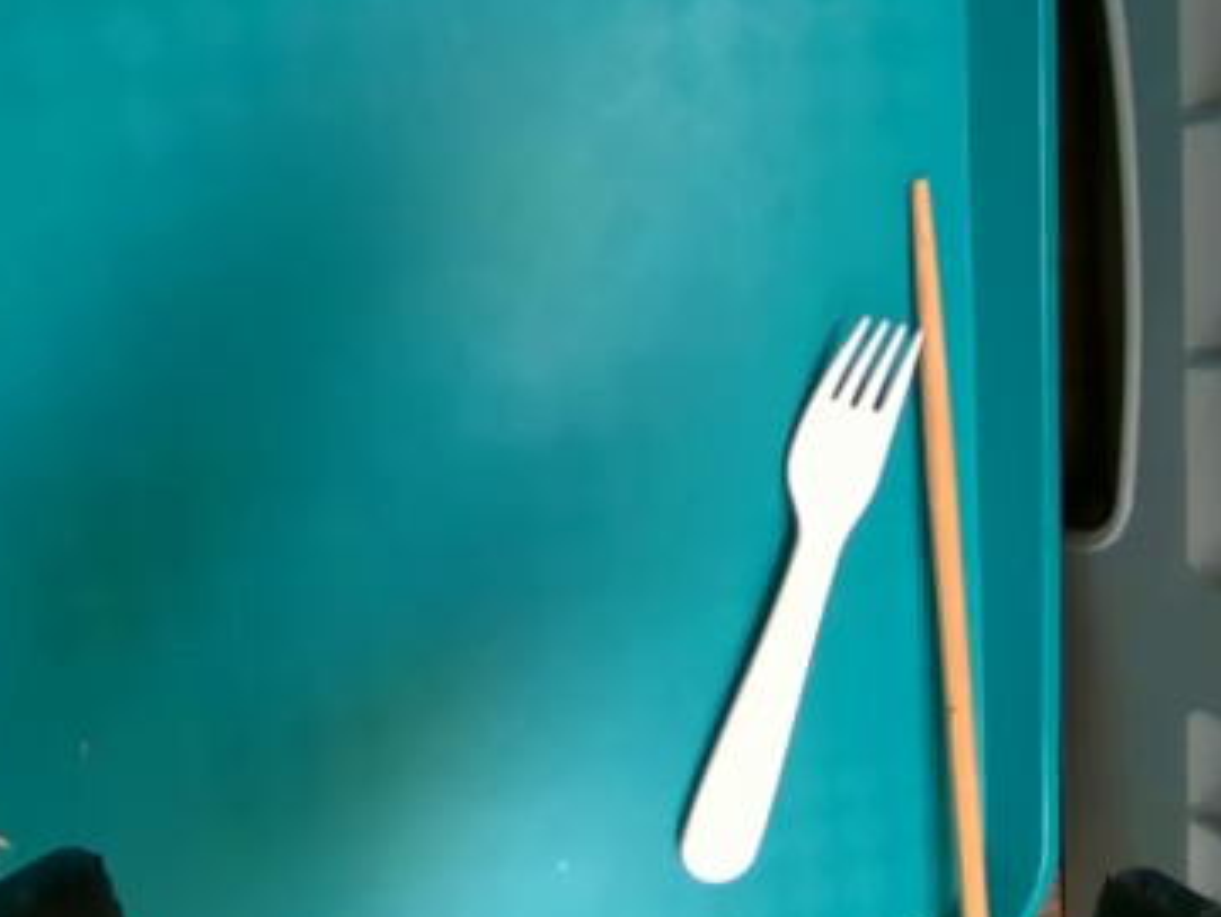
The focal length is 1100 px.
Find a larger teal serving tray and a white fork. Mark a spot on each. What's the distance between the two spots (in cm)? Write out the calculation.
Larger teal serving tray: at (309, 248), depth ≈ 25.9 cm
White fork: at (850, 417), depth ≈ 28.2 cm
Gap in the image plane ≈ 13.8 cm
Depth gap = 28.2 − 25.9 = 2.3 cm
Straight-line distance = √(gap in the image plane² + depth gap²) = √(13.8² + 2.3²) = 14.0 cm
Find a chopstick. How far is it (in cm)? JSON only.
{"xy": [938, 451], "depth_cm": 28.6}
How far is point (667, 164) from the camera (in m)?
0.27
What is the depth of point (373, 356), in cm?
26.7
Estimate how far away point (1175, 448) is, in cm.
25.5
